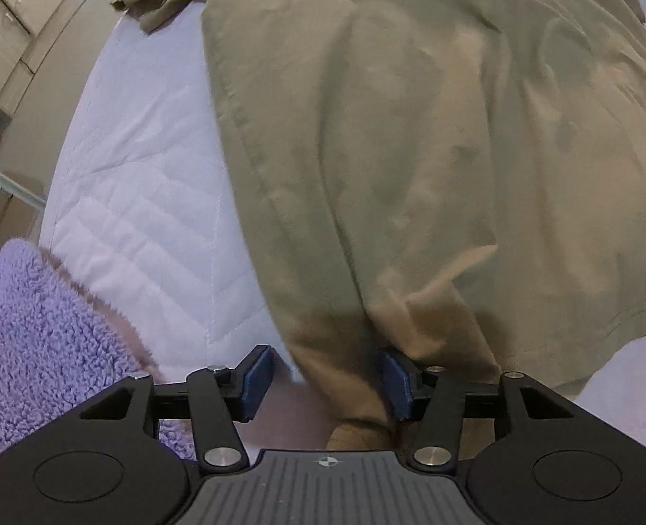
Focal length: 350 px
Could you tell me how far apart point (391, 379) and point (366, 291) really are?
3.7 cm

Could you tell me how far apart point (458, 422) and point (518, 78) really are?
16.9 cm

Could you tell me how far apart point (225, 293) and point (563, 450) really are?
15.4 cm

Quick one: depth of point (225, 293)?
16.9 cm

Under 40 cm from the camera, point (53, 152)? (Y/N)
N

